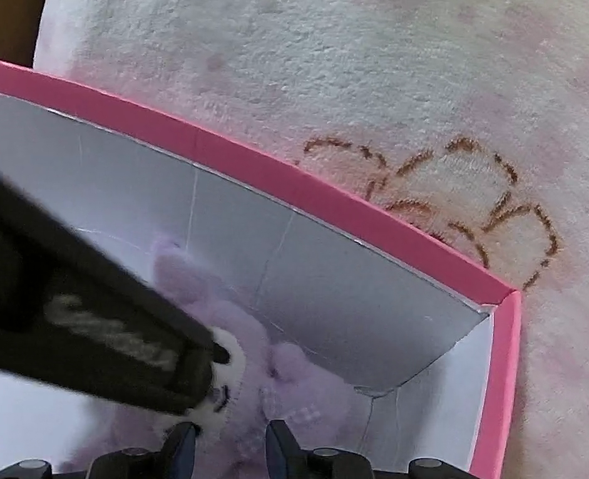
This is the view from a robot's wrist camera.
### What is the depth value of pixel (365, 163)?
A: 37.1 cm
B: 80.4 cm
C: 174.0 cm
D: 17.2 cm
D: 17.2 cm

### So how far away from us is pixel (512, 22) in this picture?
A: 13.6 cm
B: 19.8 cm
A: 13.6 cm

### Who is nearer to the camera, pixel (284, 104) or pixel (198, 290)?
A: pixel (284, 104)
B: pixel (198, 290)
A: pixel (284, 104)

